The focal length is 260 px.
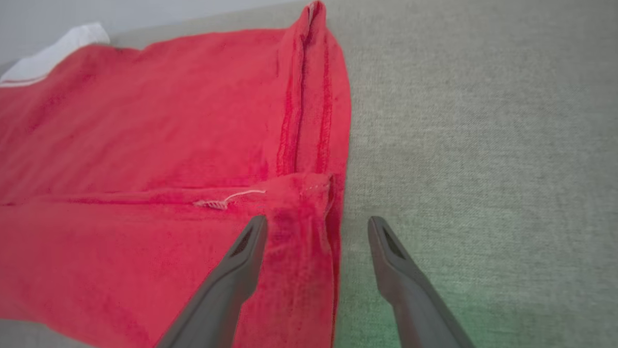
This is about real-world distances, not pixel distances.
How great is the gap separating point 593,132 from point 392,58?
122mm

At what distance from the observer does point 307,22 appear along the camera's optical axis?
0.190m

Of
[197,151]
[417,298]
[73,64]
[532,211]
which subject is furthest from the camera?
[73,64]

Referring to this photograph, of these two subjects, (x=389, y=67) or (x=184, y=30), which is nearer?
(x=389, y=67)

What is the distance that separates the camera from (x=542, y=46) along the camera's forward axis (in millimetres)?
162

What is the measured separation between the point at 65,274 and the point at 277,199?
127 millimetres

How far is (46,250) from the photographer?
0.475ft

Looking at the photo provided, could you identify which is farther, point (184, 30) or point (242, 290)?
point (184, 30)

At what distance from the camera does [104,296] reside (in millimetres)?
128

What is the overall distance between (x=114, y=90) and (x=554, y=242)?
31.2 centimetres

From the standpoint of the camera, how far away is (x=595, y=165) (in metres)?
0.121

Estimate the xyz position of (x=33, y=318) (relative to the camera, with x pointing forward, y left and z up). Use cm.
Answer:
(13.5, 15.6, -8.1)

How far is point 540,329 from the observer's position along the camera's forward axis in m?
0.099

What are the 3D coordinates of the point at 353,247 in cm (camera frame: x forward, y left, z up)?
(12.5, -2.2, -3.6)

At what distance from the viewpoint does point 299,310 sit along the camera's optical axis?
11.0 centimetres

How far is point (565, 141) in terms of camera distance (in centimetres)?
12.9

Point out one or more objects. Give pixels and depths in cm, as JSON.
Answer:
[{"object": "red hem", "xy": [299, 225], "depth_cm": 12.2}]

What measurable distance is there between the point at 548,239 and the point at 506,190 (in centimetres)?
2.8
